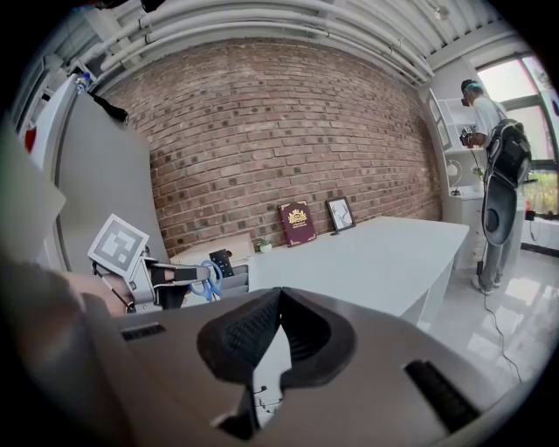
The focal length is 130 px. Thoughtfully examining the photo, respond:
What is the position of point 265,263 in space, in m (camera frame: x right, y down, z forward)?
(-0.068, 0.175, 0.559)

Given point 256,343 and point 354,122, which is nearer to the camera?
point 256,343

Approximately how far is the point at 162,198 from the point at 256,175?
1.862 ft

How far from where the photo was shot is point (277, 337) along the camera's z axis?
0.203 metres

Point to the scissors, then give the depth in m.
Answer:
(203, 283), 0.224 m

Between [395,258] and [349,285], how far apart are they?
0.665 ft

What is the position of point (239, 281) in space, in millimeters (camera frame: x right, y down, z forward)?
(-99, 139, 290)

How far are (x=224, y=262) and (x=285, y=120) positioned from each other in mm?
843

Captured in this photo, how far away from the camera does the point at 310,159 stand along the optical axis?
750 millimetres

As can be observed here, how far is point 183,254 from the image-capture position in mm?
466

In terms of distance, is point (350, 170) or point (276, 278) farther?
point (350, 170)

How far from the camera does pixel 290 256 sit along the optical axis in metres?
0.578

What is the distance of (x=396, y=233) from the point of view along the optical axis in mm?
525

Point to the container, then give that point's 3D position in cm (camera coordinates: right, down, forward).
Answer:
(235, 279), at (-10.9, 13.4, 28.8)

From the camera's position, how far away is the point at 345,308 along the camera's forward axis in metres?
0.068

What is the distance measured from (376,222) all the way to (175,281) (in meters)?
1.010

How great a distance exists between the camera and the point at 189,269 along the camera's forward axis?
0.615ft

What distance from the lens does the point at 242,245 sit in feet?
1.556

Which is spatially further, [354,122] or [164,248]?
[354,122]
